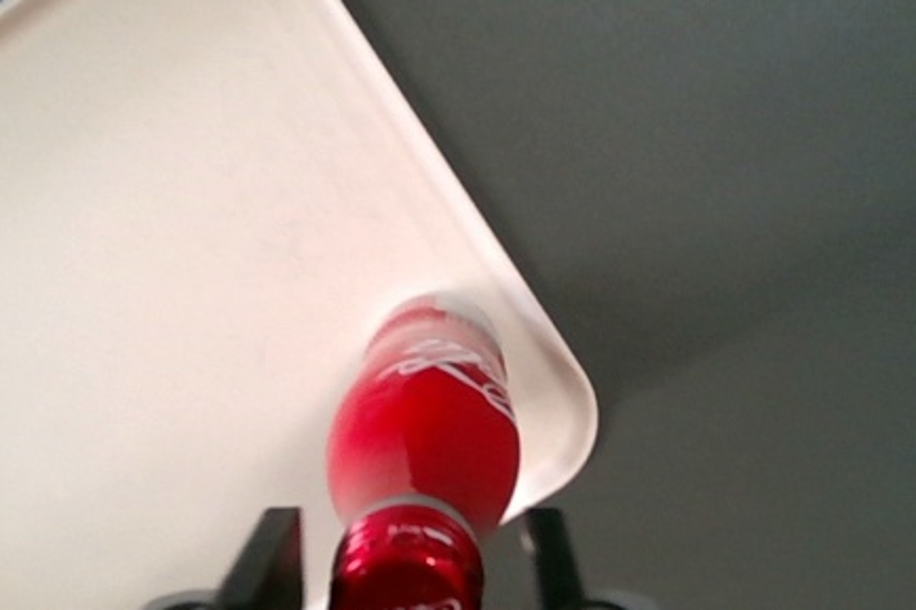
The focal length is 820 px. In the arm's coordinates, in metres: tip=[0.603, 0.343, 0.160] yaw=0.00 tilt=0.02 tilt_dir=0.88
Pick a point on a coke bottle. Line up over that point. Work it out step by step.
Coke bottle: pixel (423, 450)
Going straight down, the gripper lands at: (401, 550)
Error right in the image: about 0.003 m
Error up in the image: about 0.010 m
Image right, in the arm's axes = (cos(yaw), sin(yaw)) = (cos(0.00), sin(0.00)) = (1.000, 0.000)
Image up, in the arm's axes = (-sin(yaw), cos(yaw)) = (0.000, 1.000)
Move = error right * image right + error up * image up = 0.003 * (1.000, 0.000) + 0.010 * (0.000, 1.000) = (0.003, 0.010) m
Target = tip + move = (0.603, 0.343) + (0.003, 0.010) = (0.606, 0.353) m
Length of the move = sqrt(0.003^2 + 0.010^2) = 0.010 m
Lined up before the move (within 0.02 m)? 0.010 < 0.02, so yes
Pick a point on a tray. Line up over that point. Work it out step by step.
Tray: pixel (89, 264)
Going straight down, the gripper lands at: (401, 550)
Error right in the image: about -0.128 m
Error up in the image: about 0.040 m
Image right, in the arm's axes = (cos(yaw), sin(yaw)) = (cos(0.00), sin(0.00)) = (1.000, 0.000)
Image up, in the arm's axes = (-sin(yaw), cos(yaw)) = (0.000, 1.000)
Move = error right * image right + error up * image up = -0.128 * (1.000, 0.000) + 0.040 * (0.000, 1.000) = (-0.128, 0.040) m
Target = tip + move = (0.603, 0.343) + (-0.128, 0.040) = (0.475, 0.383) m
Length of the move = sqrt((-0.128)^2 + 0.040^2) = 0.134 m
Lined up before the move (within 0.02 m)? 0.134 >= 0.02, so no
